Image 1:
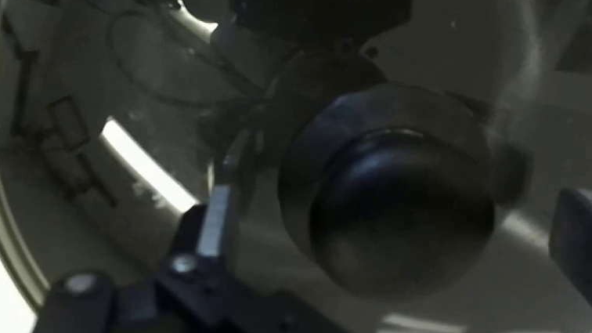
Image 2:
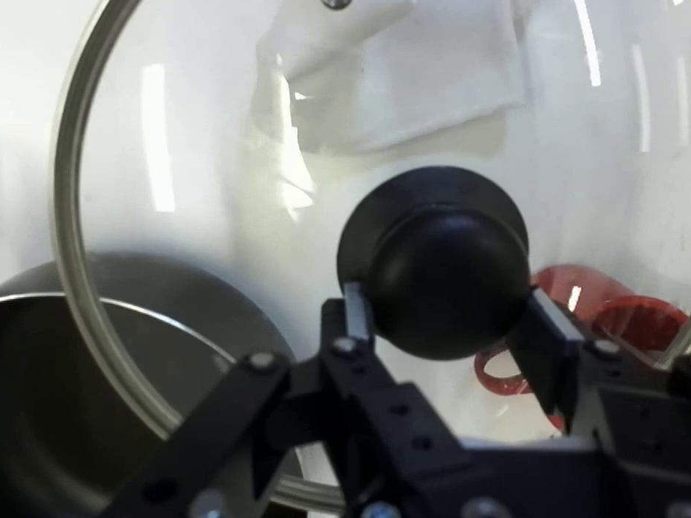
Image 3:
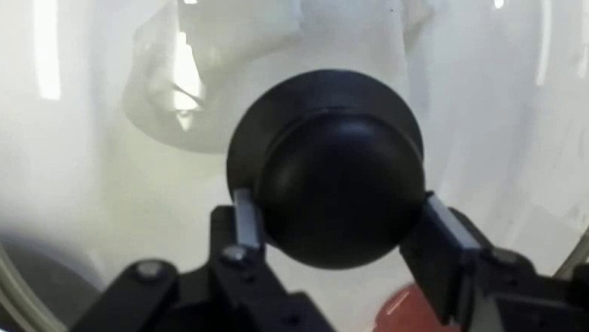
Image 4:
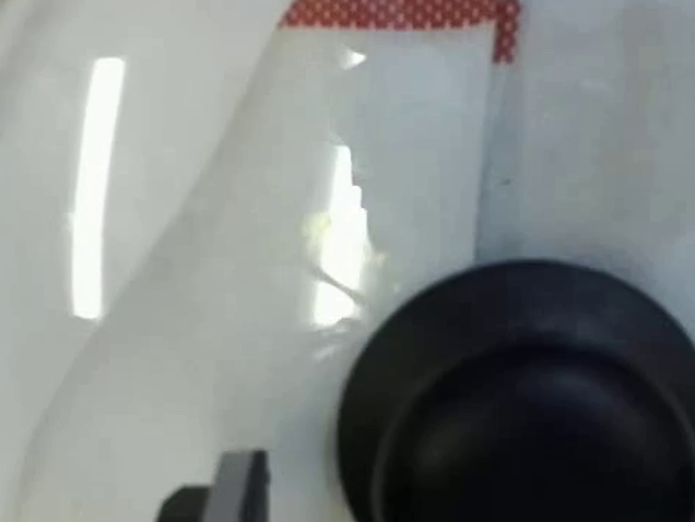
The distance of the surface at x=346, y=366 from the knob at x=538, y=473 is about 48 mm.
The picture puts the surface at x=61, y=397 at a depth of 220 mm.
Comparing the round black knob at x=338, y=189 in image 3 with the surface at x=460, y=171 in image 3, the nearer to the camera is the round black knob at x=338, y=189 in image 3.
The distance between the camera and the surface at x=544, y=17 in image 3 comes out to 333 mm.
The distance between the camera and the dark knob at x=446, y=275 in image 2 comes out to 140 mm.
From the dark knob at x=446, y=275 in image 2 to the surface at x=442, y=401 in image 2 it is 273 mm.
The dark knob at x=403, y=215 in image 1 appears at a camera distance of 135 mm.
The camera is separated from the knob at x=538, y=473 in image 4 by 174 mm.
